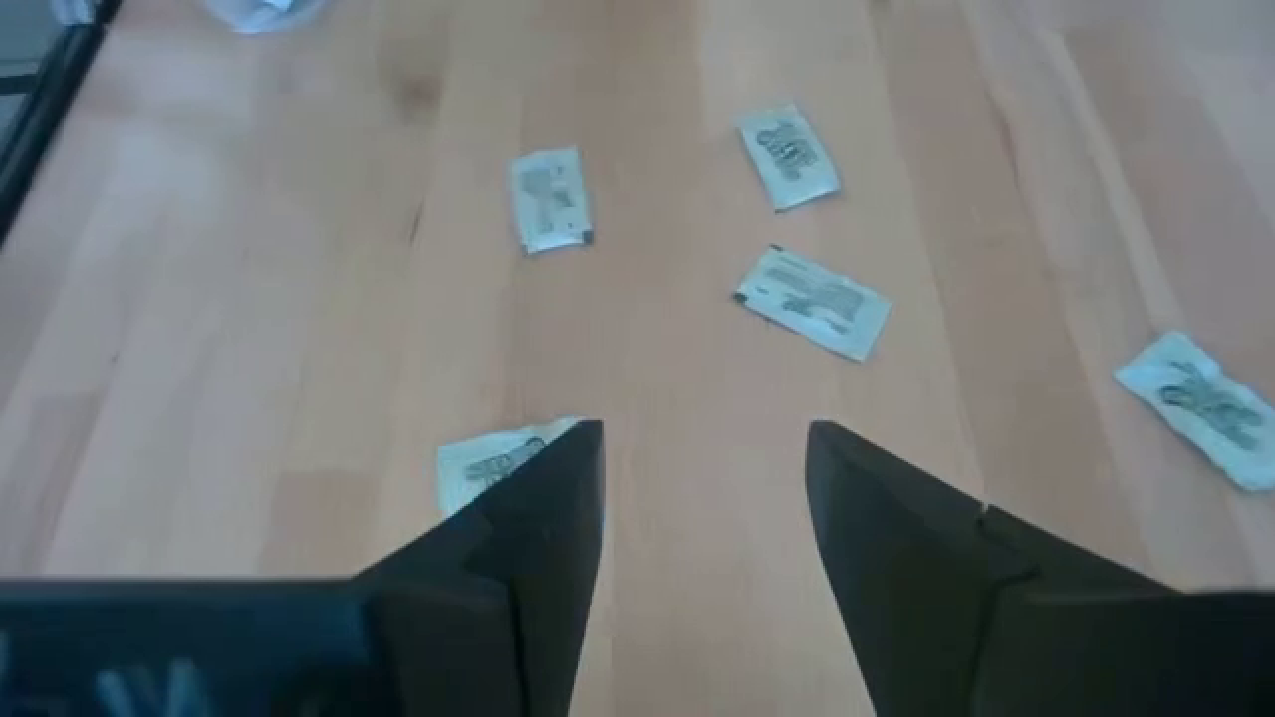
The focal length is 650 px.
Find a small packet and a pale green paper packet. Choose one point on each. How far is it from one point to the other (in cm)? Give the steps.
Small packet: at (1216, 411), depth ≈ 24.3 cm
Pale green paper packet: at (546, 178), depth ≈ 32.5 cm
Gap in the image plane ≈ 28.6 cm
Depth gap = 32.5 - 24.3 = 8.2 cm
Total distance = √(gap in the image plane² + depth gap²) = √(28.6² + 8.2²) = 29.8 cm
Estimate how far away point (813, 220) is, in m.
0.30
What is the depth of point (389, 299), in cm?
30.6
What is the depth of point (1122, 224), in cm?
28.2
